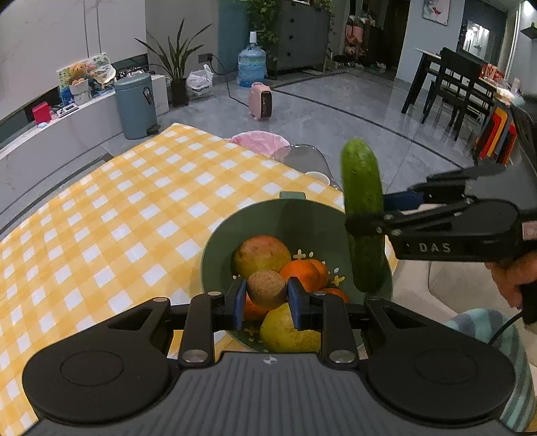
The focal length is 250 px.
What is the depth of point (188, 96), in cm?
186.3
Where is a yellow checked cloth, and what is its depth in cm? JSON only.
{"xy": [117, 208], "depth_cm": 39.2}
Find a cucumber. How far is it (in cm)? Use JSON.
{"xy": [364, 205], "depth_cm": 20.2}
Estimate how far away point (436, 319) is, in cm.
29.6
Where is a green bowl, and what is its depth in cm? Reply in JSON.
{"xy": [215, 241], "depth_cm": 26.2}
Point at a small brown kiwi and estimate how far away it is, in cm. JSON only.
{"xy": [267, 290], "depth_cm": 14.3}
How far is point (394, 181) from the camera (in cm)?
123.0
